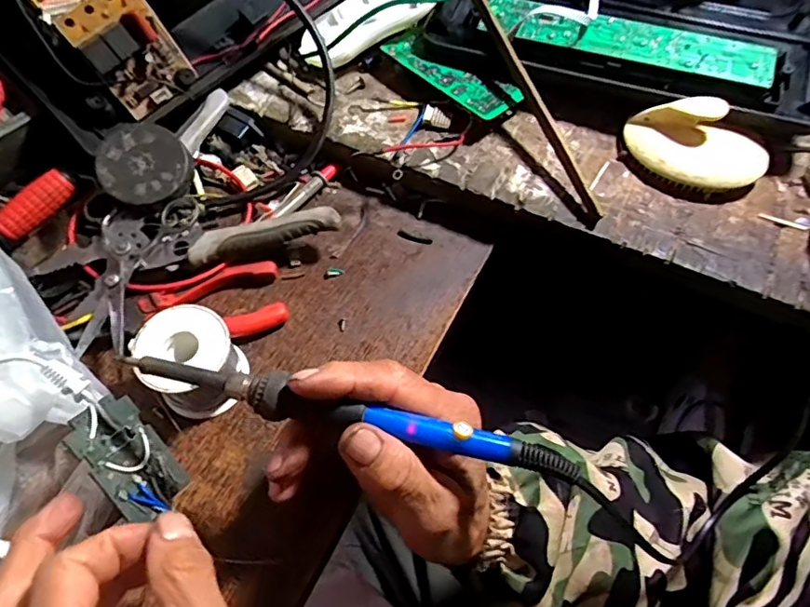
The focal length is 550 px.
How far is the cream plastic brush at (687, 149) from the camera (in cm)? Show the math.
Edges: (624, 149), (766, 149)
True size across the line of sight ≈ 9.5 cm
Size in the image = 766 - 624 = 142 px
Depth = focal length · true size / size in the image = 550 · 9.5 / 142 = 36.8 cm
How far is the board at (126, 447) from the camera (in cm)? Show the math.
Edges: (86, 407), (169, 510)
True size across the line of sight ≈ 6.7 cm
Size in the image = √((169 - 86)² + (510 - 407)²) = 132 px
Depth = focal length · true size / size in the image = 550 · 6.7 / 132 = 27.9 cm
